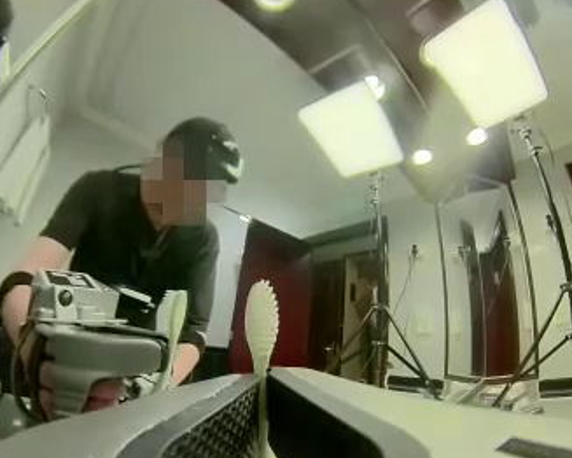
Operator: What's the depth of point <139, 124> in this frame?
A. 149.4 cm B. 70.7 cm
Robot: A
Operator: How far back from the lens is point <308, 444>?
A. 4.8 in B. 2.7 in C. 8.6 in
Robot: B
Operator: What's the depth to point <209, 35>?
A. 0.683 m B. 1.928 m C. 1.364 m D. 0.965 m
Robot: D
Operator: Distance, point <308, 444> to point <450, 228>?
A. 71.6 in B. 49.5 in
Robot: A
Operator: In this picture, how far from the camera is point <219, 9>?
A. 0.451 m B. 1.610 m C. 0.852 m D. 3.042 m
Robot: C
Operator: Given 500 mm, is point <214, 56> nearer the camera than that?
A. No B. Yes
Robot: A
